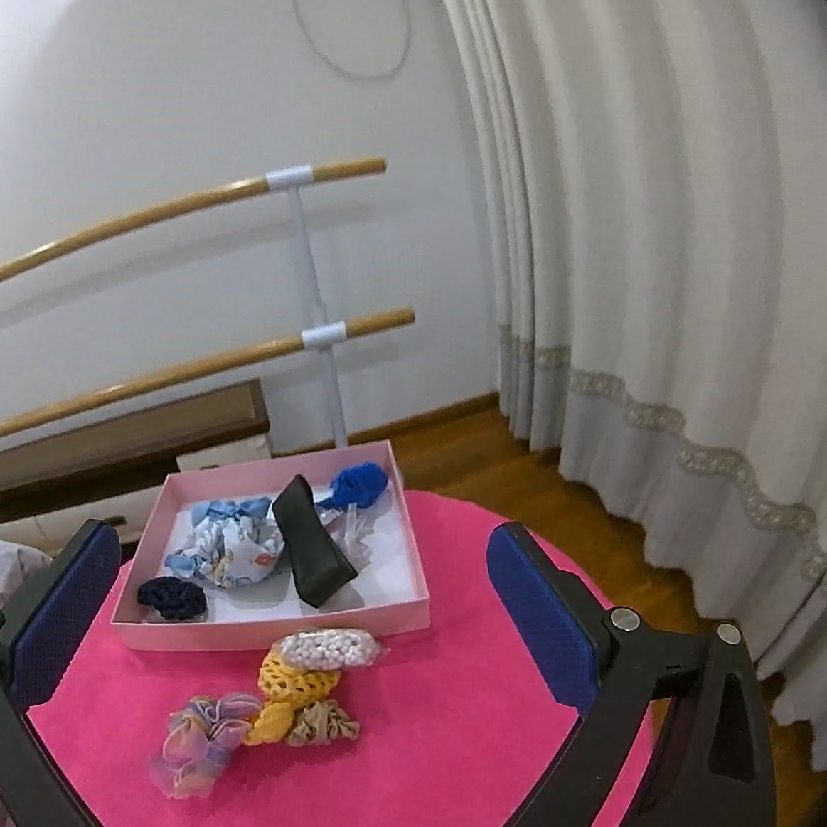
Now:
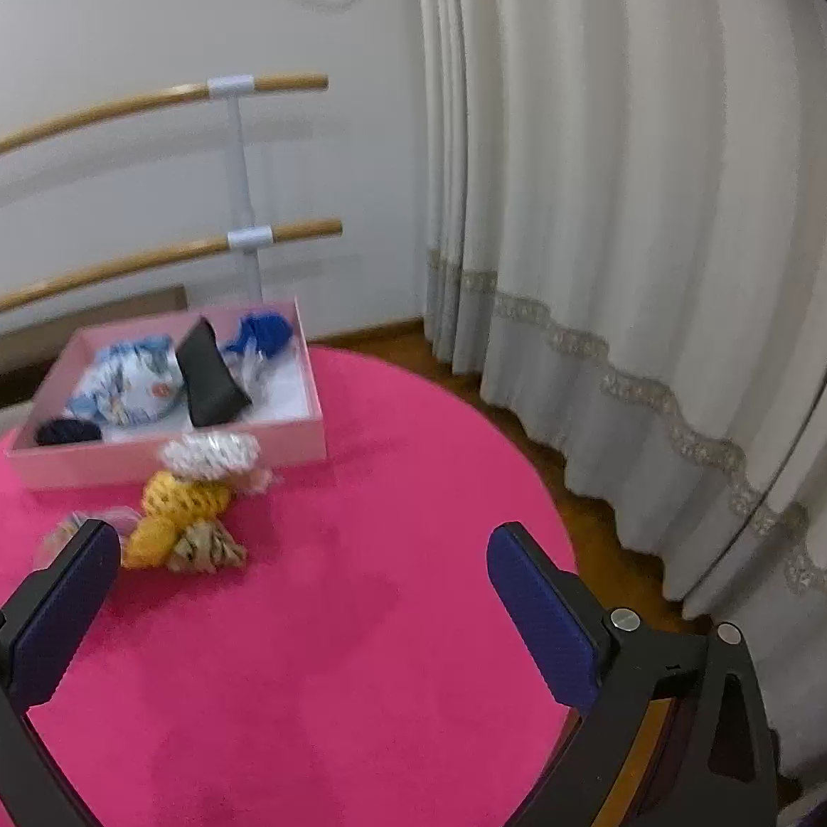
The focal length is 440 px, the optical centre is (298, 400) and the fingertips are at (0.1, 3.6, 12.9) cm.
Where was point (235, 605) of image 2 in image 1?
[350, 772]
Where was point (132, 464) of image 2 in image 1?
[242, 638]
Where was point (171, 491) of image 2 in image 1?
[287, 676]
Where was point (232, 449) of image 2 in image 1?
[348, 647]
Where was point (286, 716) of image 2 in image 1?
out of view
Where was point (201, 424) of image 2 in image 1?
[308, 599]
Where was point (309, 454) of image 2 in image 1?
[414, 624]
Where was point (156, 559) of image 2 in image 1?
[277, 738]
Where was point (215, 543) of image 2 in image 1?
[331, 724]
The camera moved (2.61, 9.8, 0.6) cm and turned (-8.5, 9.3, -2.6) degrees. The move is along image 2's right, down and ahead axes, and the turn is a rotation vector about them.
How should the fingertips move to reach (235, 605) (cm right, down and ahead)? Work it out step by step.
In image 1: (350, 772)
Lens distortion: too large to triangulate
Depth by eye ≈ 26.1 cm
Right of the camera ≈ -4.1 cm
Down from the camera ≈ 13.3 cm
Offset = (right, down, depth) − fingertips = (-4.1, 13.3, 26.1) − (0.1, 3.6, 12.9) = (-4.2, 9.7, 13.2) cm
Is that point where the fingertips would close? no
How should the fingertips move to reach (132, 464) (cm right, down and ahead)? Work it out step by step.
In image 1: (242, 638)
Lens distortion: too large to triangulate
Depth by eye ≈ 34.3 cm
Right of the camera ≈ -13.7 cm
Down from the camera ≈ 5.3 cm
Offset = (right, down, depth) − fingertips = (-13.7, 5.3, 34.3) − (0.1, 3.6, 12.9) = (-13.8, 1.7, 21.4) cm
Is that point where the fingertips would close? no
